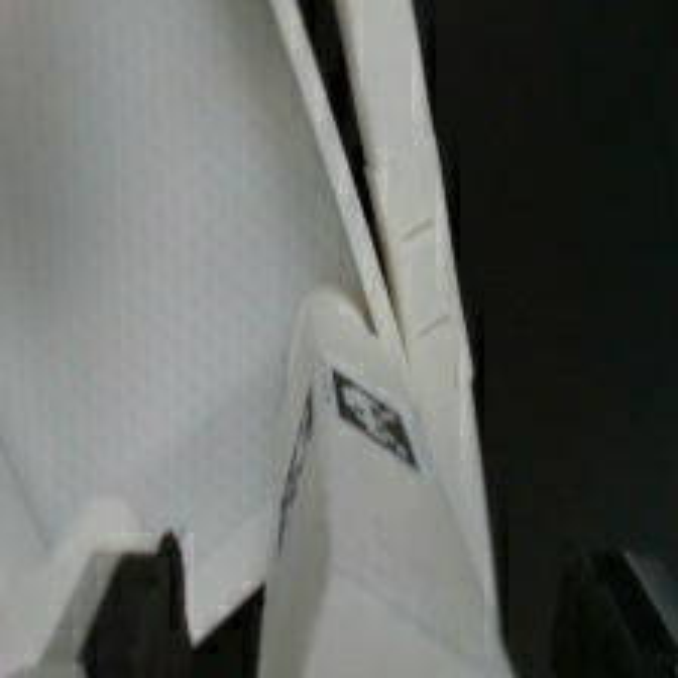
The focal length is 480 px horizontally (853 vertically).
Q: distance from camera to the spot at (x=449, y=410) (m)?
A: 0.179 meters
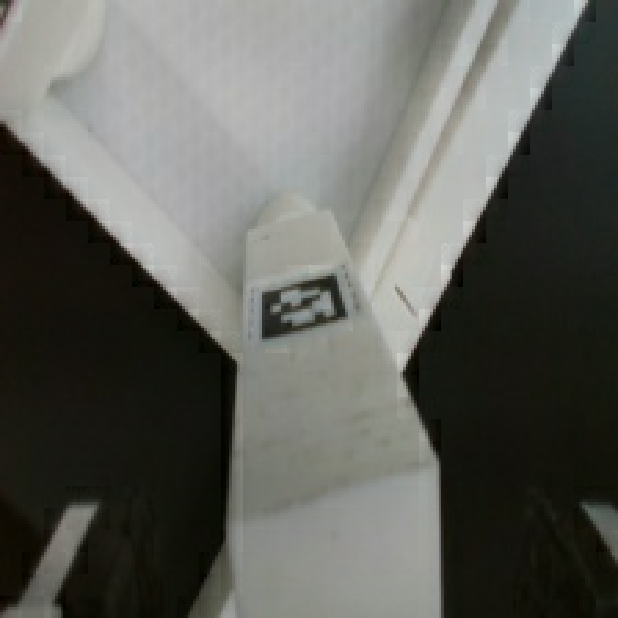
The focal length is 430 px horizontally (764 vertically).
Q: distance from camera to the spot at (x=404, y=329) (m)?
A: 0.173 meters
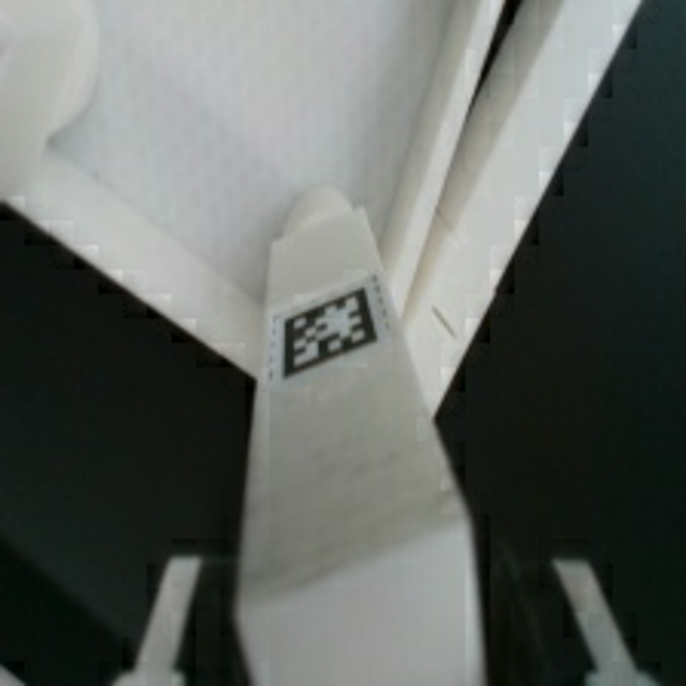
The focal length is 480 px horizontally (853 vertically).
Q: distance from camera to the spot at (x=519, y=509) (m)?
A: 0.228 meters
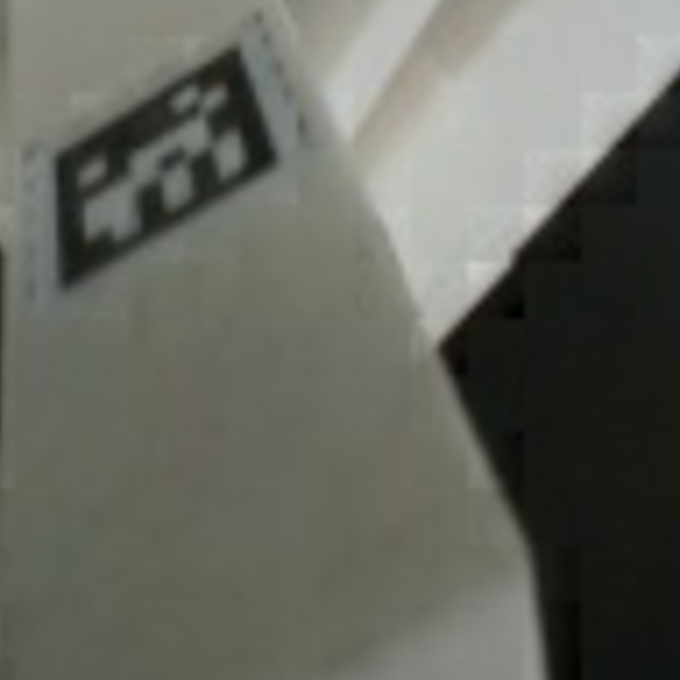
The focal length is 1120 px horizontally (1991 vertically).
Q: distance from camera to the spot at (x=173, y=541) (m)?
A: 0.069 meters
